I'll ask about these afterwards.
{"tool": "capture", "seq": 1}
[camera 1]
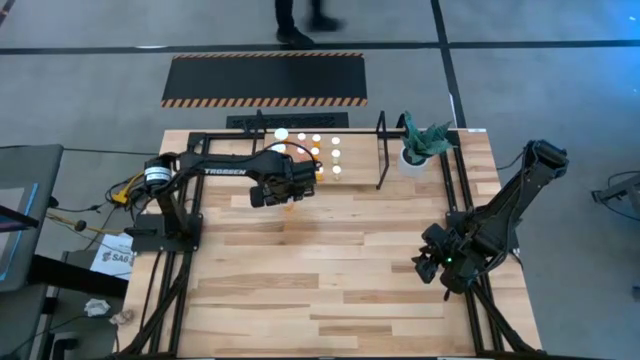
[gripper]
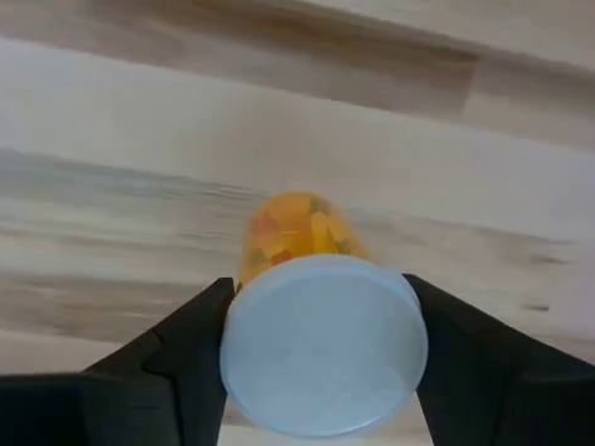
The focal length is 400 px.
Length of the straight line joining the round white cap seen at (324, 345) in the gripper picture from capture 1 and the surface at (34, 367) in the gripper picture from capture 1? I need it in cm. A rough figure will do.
19 centimeters
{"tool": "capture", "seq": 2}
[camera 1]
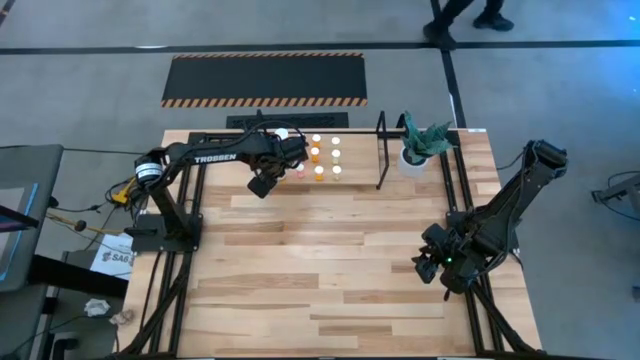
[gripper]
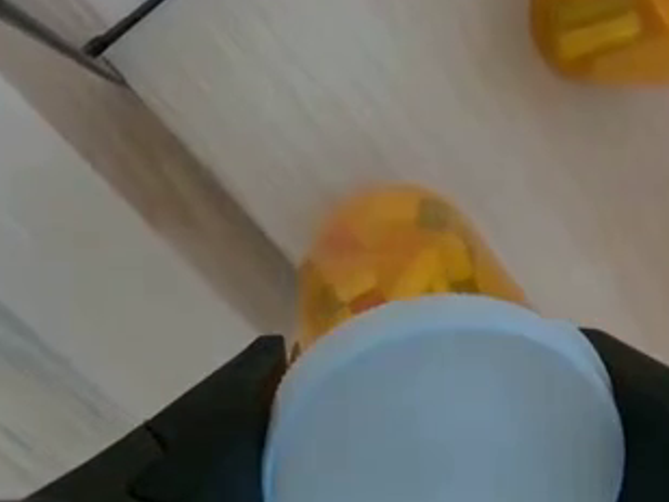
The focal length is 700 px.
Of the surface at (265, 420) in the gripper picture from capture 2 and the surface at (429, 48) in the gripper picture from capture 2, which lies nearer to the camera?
the surface at (265, 420) in the gripper picture from capture 2
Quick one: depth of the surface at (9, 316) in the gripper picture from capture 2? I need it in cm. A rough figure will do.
20 centimeters
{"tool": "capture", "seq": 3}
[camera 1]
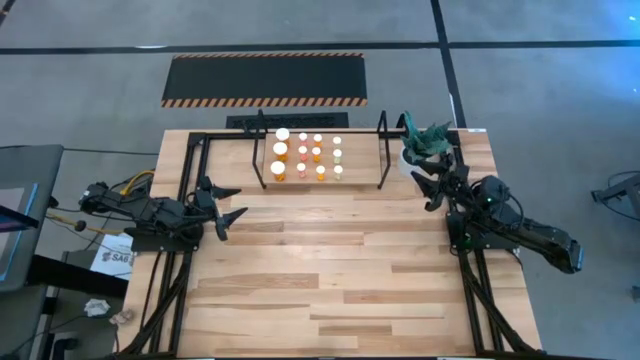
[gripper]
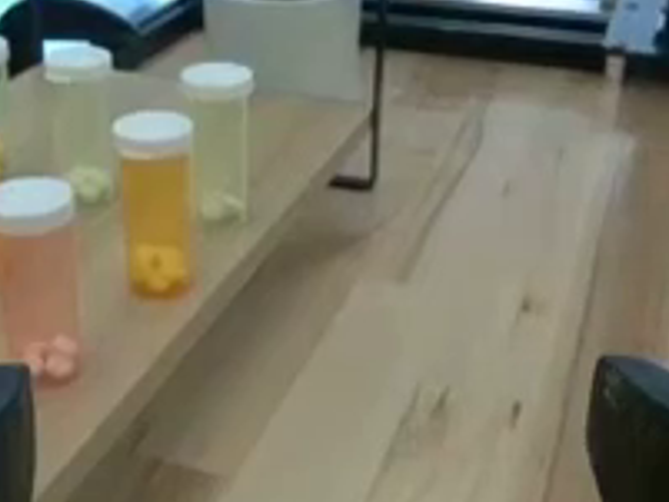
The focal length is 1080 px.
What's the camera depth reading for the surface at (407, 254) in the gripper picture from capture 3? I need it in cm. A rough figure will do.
51 centimeters
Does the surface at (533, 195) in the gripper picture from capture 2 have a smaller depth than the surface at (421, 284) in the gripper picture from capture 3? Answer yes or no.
yes
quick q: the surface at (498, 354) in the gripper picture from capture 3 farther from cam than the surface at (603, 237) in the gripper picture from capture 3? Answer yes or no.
no
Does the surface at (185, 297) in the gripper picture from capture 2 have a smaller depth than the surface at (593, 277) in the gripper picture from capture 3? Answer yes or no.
yes
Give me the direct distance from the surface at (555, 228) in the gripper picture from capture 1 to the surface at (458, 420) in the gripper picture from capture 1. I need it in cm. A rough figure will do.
16 centimeters
